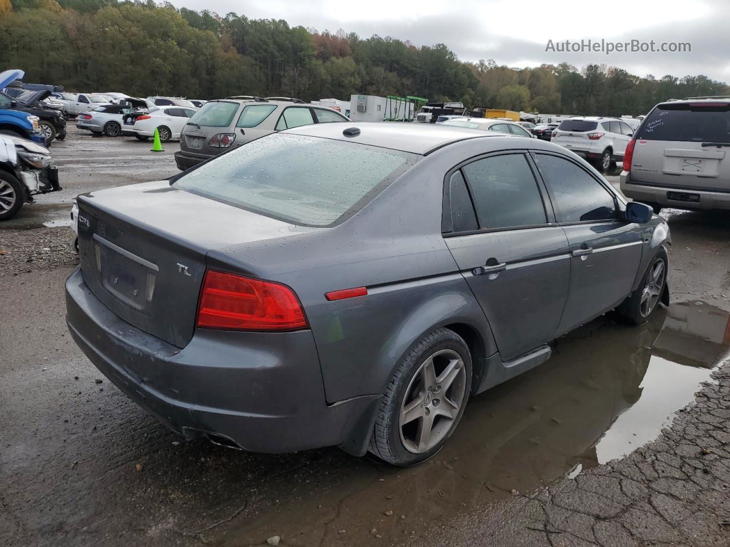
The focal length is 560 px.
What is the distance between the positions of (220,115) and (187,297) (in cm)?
923

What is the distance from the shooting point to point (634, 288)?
15.0ft

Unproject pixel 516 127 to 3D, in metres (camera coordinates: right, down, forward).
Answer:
(4.05, -3.88, 15.02)

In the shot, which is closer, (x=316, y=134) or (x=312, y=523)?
(x=312, y=523)

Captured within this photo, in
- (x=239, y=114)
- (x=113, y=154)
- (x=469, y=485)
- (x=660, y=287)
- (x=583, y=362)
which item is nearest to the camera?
(x=469, y=485)

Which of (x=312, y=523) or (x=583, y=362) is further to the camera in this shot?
(x=583, y=362)

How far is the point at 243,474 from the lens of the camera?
2.71 meters

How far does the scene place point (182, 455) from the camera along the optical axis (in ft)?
9.27

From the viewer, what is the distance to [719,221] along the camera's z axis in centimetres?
1018

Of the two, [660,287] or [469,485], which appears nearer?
[469,485]

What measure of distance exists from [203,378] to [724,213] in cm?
1152

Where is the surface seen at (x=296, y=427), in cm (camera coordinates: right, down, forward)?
(-28, 62, 228)

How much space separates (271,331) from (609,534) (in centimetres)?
173

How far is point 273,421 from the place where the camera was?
2234 millimetres

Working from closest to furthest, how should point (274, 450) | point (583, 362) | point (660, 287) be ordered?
point (274, 450), point (583, 362), point (660, 287)

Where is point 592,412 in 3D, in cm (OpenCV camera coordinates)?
(143, 88, 354)

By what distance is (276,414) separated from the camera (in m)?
2.22

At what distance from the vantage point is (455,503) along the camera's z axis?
2.60 meters

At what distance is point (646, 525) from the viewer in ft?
8.33

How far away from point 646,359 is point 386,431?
2.77 metres

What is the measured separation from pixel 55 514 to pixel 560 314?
2.91 meters

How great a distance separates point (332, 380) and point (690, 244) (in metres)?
7.92

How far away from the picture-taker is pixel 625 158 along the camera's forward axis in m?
9.05
